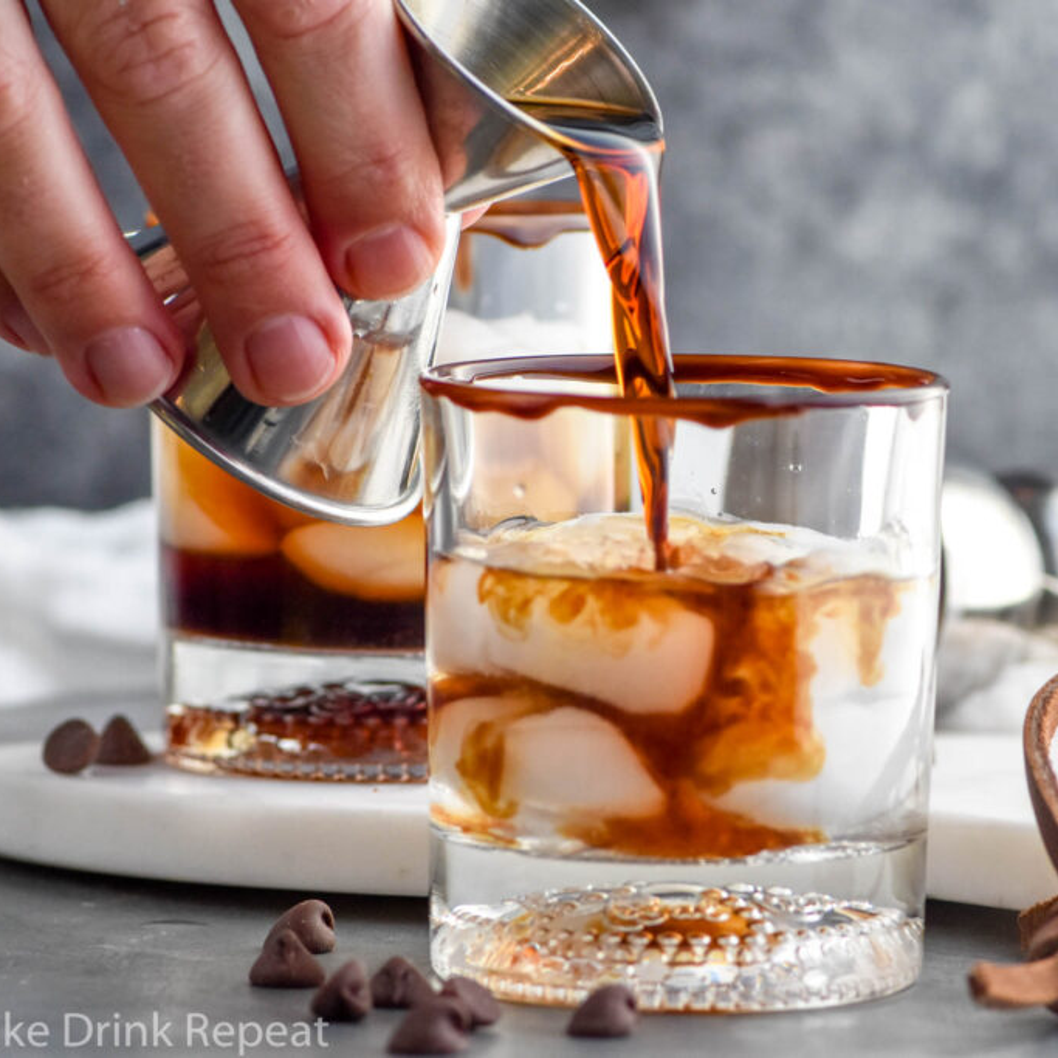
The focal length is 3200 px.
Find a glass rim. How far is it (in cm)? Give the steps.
Location: (688, 369)
Edge pixels: (422, 383), (945, 388)
Size in the image = √((945 - 422)² + (388 - 383)²) = 523 px
Actual size ≈ 8.5 cm
Depth = focal length · actual size / size in the image = 3200 · 8.5 / 523 = 52.0 cm
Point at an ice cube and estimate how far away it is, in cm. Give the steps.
Location: (573, 646)
Edge pixels: (431, 617), (707, 671)
Size in the image = √((707 - 431)² + (671 - 617)²) = 281 px
Actual size ≈ 4.3 cm
Depth = focal length · actual size / size in the image = 3200 · 4.3 / 281 = 49.0 cm
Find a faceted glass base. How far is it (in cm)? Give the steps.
Location: (680, 948)
Edge pixels: (432, 944), (919, 953)
Size in the image = √((919 - 432)² + (953 - 944)²) = 487 px
Actual size ≈ 7.5 cm
Depth = focal length · actual size / size in the image = 3200 · 7.5 / 487 = 49.3 cm
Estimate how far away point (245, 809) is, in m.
0.577
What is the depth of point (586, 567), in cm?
49.7
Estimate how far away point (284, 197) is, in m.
0.511
